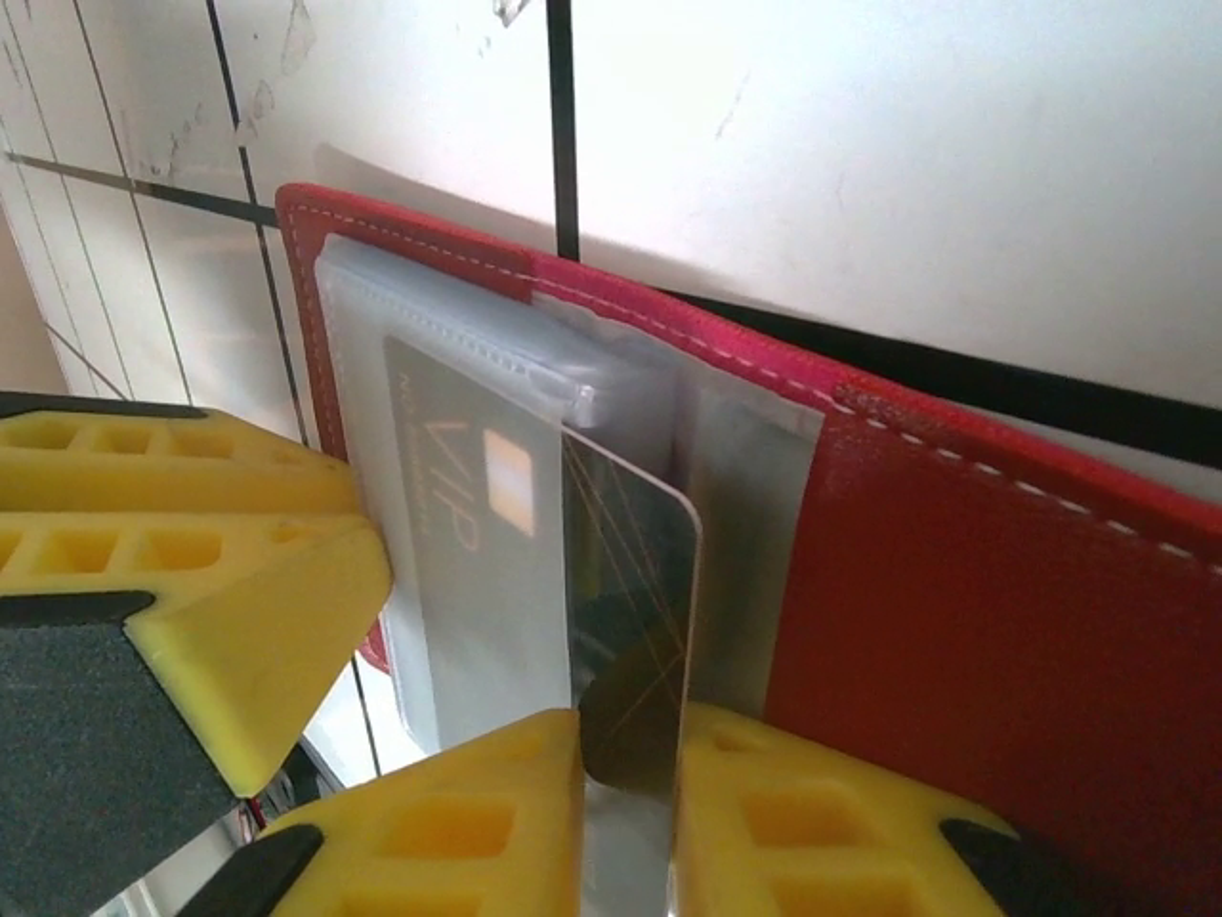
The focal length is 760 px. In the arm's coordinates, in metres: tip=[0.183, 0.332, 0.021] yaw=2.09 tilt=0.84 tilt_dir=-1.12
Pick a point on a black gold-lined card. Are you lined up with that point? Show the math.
Black gold-lined card: at (640, 631)
Going straight down, the gripper lands at: (627, 745)
Gap right in the image ≈ 0.007 m
Gap up in the image ≈ 0.022 m
Image right, in the arm's axes = (cos(yaw), sin(yaw)) = (cos(2.09), sin(2.09)) = (-0.496, 0.868)
Image up, in the arm's axes = (-sin(yaw), cos(yaw)) = (-0.868, -0.496)
Move = gap right · image right + gap up · image up = 0.007 · (-0.496, 0.868) + 0.022 · (-0.868, -0.496) = (-0.023, -0.005) m
Target = tip + move = (0.183, 0.332) + (-0.023, -0.005) = (0.160, 0.327) m
Distance to move = √((-0.023)² + (-0.005)²) = 0.024 m
Lined up (within 0.02 m)? 0.024 ≥ 0.02, so no
